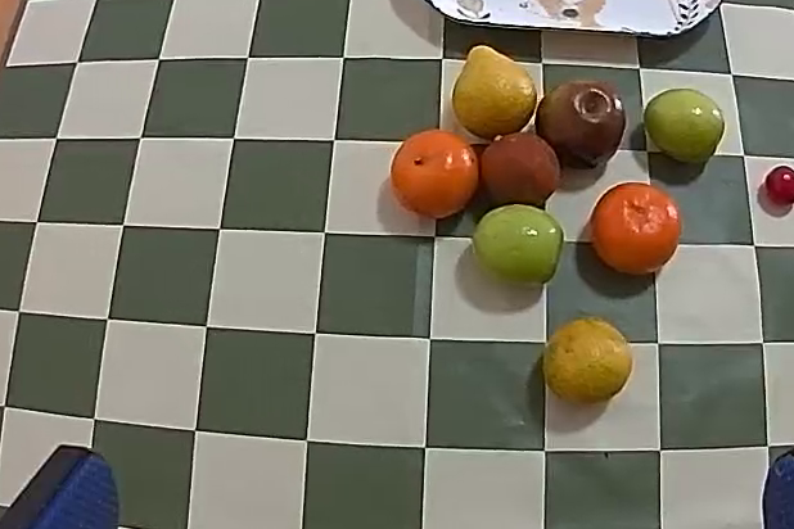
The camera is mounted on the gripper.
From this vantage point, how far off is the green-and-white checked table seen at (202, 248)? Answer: 55.7 centimetres
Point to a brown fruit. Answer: (518, 167)
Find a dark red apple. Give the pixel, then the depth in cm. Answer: (581, 118), 53.4 centimetres
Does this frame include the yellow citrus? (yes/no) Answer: yes
